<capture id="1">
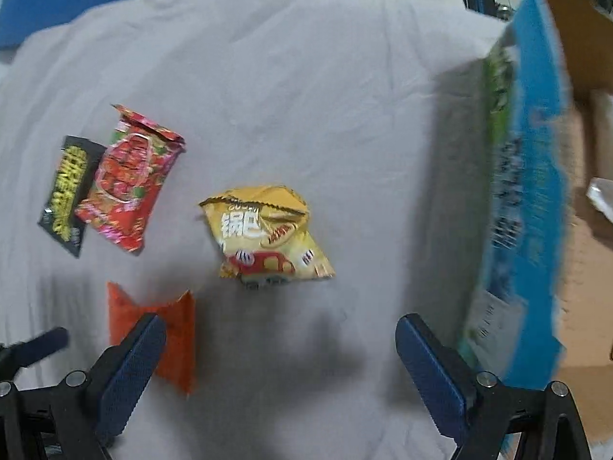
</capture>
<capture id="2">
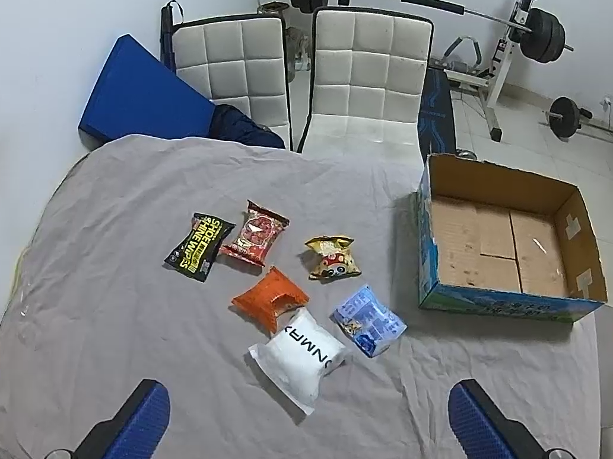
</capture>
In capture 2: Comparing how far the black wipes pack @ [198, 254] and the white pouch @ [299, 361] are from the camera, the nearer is the white pouch.
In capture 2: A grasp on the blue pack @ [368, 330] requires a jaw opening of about 9 cm.
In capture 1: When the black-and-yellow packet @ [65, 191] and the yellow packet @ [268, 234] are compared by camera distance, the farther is the black-and-yellow packet.
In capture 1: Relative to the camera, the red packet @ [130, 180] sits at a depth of 22 cm.
